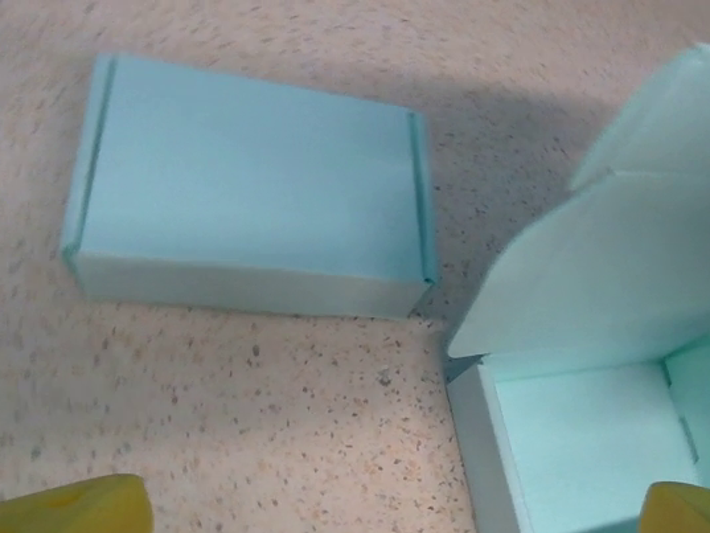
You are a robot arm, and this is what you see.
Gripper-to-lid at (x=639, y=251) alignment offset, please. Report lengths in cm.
9.3 centimetres to the right, 0.6 centimetres up
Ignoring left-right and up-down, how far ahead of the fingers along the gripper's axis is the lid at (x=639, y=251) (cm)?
12.1 centimetres
